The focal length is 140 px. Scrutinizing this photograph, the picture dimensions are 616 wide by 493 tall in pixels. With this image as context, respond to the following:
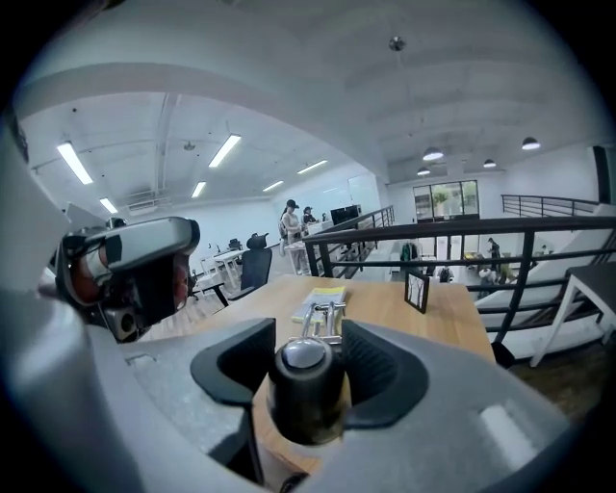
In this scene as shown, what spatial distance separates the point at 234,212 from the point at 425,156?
6792 mm

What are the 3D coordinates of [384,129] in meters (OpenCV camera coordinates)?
(2.178, -3.447, 3.304)

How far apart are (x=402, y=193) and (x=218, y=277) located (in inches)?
307.05

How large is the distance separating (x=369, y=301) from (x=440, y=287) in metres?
0.348

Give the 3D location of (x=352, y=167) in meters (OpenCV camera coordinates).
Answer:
(1.525, -2.868, 4.732)

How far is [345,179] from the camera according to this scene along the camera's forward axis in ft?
16.268

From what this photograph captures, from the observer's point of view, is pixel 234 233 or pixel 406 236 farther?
pixel 234 233

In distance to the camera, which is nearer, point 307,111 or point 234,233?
point 307,111

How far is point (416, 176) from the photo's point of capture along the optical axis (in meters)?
5.217

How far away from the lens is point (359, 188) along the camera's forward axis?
15.728 feet

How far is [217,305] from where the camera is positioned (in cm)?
266.1

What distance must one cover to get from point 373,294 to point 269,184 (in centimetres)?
669.1

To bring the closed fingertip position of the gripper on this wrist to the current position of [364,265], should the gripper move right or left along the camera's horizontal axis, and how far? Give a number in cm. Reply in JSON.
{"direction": "right", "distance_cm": 38.7}

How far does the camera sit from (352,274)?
6.547ft

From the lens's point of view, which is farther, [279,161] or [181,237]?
[279,161]

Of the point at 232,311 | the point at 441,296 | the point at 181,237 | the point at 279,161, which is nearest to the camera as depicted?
the point at 181,237

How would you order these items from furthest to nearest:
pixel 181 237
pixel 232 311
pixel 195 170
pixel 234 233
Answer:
pixel 234 233 → pixel 195 170 → pixel 232 311 → pixel 181 237

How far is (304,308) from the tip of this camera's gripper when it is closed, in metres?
0.576

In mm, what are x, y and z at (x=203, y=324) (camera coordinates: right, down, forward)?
(-573, 421, 621)

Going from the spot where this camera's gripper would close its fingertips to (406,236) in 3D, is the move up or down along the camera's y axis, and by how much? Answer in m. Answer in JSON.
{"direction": "up", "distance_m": 0.113}

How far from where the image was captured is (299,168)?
5.376 meters

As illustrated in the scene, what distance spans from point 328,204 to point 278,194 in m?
2.418

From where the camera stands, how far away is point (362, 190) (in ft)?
15.607

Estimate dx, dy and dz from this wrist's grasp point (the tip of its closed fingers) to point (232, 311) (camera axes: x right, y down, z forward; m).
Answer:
(-0.440, 0.319, 0.630)

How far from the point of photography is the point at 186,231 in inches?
3.86

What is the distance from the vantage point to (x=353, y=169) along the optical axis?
4739 millimetres

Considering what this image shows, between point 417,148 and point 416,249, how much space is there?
4.772 meters
